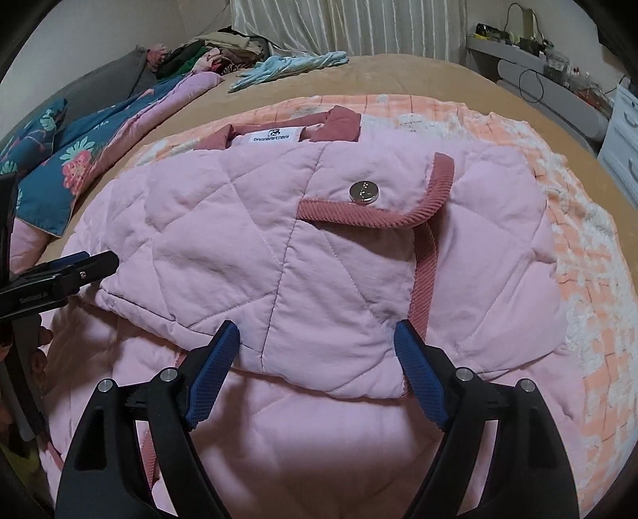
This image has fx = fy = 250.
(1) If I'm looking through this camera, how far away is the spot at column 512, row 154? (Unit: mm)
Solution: 160
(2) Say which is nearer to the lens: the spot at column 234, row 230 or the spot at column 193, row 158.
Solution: spot at column 234, row 230
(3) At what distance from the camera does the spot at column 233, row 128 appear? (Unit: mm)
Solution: 328
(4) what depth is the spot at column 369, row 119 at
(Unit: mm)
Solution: 324
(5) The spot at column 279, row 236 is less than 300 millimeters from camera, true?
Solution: Yep.
